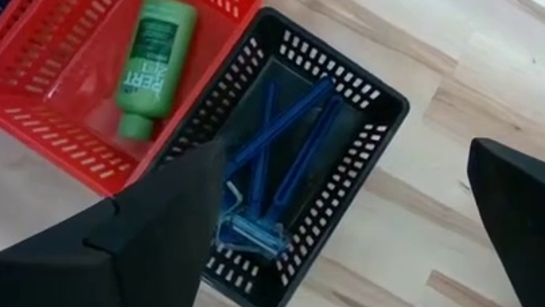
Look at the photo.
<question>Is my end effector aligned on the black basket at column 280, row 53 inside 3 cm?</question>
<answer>No</answer>
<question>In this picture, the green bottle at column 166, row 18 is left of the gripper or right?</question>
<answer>Going by the photo, left.</answer>
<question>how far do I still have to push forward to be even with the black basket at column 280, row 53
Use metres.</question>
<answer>0.209 m.</answer>
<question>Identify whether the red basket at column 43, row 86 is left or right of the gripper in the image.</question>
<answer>That's left.</answer>
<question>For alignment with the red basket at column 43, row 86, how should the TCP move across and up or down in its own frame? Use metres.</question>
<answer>The in-plane displacement from the gripper axis to the red basket at column 43, row 86 amounts to 0.199 m left and 0.048 m down.</answer>
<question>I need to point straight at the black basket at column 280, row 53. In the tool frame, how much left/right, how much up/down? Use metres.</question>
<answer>The gripper should go 0.036 m left and 0.030 m down.</answer>
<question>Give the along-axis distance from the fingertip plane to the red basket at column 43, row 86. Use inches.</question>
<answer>Around 7.4 in to go.</answer>
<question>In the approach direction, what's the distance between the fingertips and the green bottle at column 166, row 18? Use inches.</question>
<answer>7.8 in ahead.</answer>
